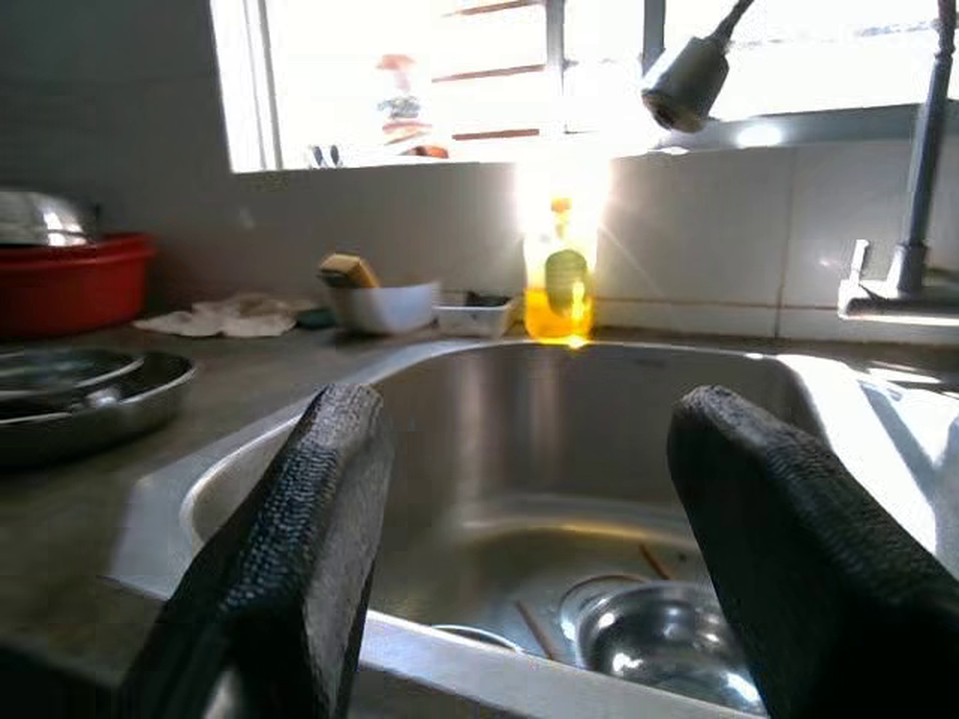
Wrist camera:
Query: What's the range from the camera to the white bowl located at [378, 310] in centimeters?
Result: In camera coordinates, the white bowl located at [378, 310] has a depth of 66 cm.
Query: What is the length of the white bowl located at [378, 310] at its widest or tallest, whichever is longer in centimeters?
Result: The actual length of the white bowl located at [378, 310] is close to 11 cm.
